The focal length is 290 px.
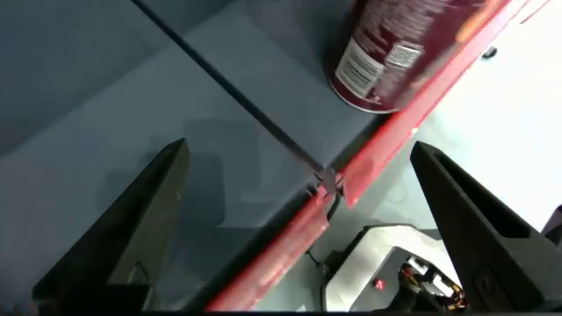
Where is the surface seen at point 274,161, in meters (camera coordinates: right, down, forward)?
(-0.003, -0.001, 0.187)

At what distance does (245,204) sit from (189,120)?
6.8 centimetres

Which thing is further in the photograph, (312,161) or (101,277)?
(312,161)

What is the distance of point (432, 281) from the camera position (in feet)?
3.070

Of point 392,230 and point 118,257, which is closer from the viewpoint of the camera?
point 118,257

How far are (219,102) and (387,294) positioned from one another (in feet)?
2.851

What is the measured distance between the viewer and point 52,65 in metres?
0.199

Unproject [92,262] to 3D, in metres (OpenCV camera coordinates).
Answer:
(-0.045, 0.024, 0.069)

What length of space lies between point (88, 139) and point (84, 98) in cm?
3.0

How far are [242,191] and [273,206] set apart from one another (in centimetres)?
2.1

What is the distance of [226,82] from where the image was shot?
0.204 m

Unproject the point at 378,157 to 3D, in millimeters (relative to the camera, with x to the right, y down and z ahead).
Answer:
(75, -4, 219)

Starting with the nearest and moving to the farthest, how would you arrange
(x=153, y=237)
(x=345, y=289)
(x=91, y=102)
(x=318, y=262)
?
(x=153, y=237)
(x=91, y=102)
(x=345, y=289)
(x=318, y=262)

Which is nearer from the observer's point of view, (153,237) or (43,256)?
(153,237)

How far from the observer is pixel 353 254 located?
87.4 centimetres

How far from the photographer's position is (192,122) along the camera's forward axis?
19.2cm

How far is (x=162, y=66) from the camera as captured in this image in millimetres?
205

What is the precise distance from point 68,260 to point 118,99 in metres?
0.151

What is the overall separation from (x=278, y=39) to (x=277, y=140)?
0.273 ft

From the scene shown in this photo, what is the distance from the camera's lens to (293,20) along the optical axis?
0.738ft

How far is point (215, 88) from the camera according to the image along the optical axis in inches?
7.95

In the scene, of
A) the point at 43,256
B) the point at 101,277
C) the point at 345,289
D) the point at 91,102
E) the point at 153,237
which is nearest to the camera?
the point at 101,277

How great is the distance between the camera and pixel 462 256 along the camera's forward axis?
9.3 cm
